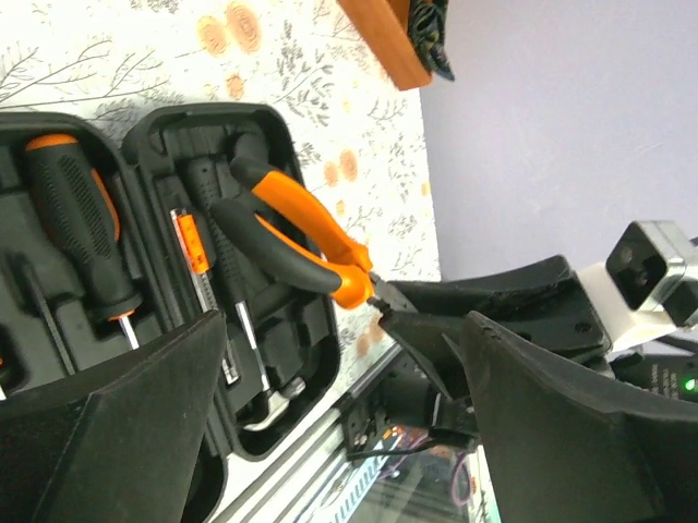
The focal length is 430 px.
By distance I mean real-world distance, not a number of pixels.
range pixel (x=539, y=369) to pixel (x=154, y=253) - 219 millimeters.
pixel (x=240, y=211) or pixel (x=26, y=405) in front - Pixel (x=26, y=405).
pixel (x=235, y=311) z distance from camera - 310 millimeters.
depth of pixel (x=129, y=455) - 86 millimeters.
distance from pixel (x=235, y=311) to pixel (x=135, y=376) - 225 millimeters.
